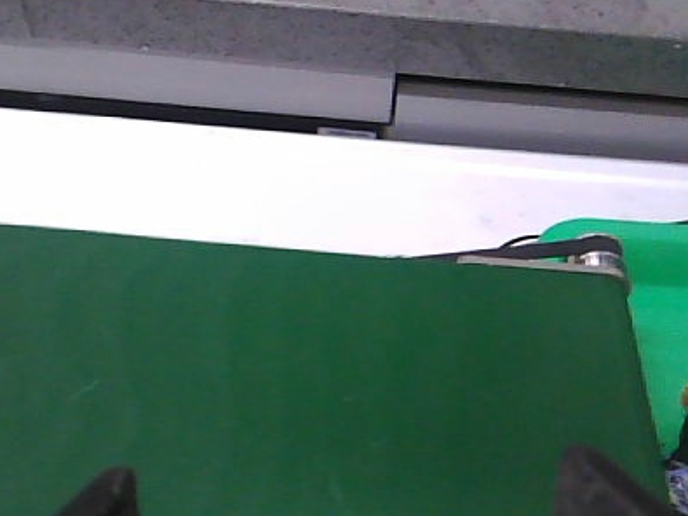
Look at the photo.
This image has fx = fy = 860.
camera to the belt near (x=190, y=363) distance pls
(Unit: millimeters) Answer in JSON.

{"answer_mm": 348}

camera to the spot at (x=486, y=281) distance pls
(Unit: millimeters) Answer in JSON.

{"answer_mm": 388}

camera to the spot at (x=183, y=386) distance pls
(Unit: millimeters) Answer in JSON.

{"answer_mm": 340}

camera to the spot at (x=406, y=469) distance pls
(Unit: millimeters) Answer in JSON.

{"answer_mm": 319}

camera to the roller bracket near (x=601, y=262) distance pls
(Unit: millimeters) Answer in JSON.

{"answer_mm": 401}

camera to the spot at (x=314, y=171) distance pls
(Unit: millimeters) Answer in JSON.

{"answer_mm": 542}

